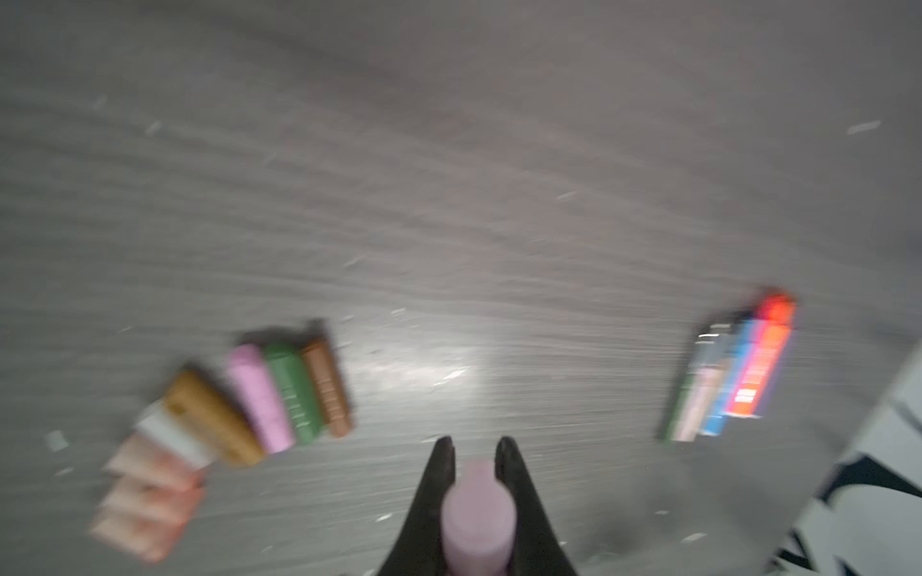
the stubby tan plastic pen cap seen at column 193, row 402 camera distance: 151 millimeters
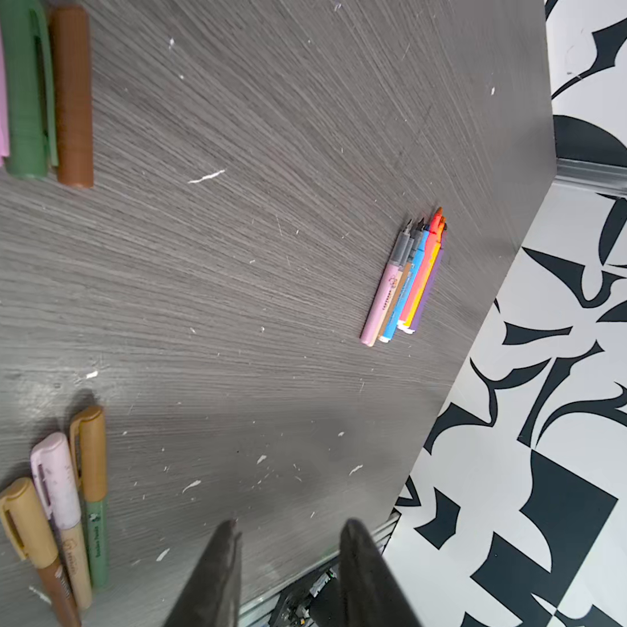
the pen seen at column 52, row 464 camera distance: 195 millimeters
